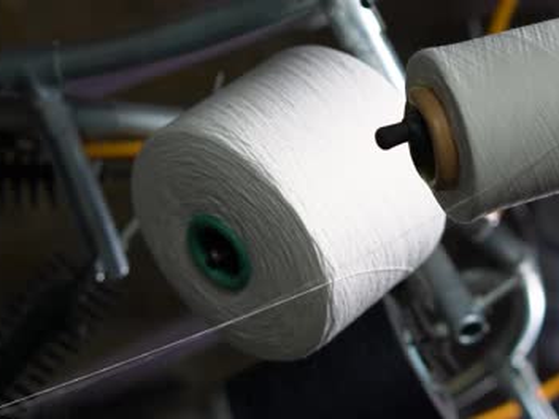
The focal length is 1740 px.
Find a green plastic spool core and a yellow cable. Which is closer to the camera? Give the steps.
Green plastic spool core: at (218, 253), depth: about 107.3 cm
Yellow cable: at (113, 149), depth: about 145.6 cm
Comparison: 107.3 < 145.6
Answer: green plastic spool core
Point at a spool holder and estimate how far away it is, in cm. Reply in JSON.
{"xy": [426, 138], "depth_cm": 98.4}
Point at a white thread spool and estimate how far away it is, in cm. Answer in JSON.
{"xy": [289, 200], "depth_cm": 101.9}
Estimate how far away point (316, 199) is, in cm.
103.2
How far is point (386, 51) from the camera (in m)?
1.17
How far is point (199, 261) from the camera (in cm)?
108.8
